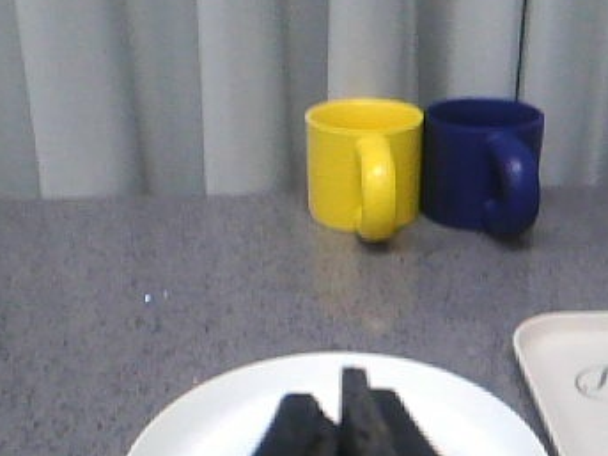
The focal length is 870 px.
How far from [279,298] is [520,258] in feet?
0.567

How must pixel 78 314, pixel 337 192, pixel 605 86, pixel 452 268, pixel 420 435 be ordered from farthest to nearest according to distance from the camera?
pixel 605 86 > pixel 337 192 > pixel 452 268 > pixel 78 314 > pixel 420 435

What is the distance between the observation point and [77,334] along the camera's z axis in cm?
52.5

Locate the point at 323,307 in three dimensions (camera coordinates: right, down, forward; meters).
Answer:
(0.012, 0.050, 0.543)

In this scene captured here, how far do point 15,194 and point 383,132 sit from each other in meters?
0.345

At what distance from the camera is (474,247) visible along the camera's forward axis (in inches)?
24.35

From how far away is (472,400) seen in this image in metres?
0.418

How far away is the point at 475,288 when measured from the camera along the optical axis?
55.9cm

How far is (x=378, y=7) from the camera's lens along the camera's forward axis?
0.664 meters

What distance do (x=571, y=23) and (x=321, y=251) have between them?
0.865ft

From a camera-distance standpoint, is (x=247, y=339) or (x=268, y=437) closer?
(x=268, y=437)

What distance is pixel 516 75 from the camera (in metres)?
0.692

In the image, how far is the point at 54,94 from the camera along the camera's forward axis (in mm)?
702

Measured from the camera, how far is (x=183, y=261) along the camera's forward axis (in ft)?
2.008

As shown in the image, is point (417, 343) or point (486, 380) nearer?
point (486, 380)

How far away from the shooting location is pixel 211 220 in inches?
26.81

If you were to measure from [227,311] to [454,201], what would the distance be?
19.9 centimetres

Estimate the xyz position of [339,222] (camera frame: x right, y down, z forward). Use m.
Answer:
(0.027, -0.004, 0.652)

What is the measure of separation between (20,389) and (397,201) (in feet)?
0.961

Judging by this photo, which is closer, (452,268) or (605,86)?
(452,268)

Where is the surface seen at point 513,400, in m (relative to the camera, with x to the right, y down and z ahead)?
(0.109, 0.089, 0.446)

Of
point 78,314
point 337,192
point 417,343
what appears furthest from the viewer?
point 337,192

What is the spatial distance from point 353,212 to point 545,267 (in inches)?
5.64
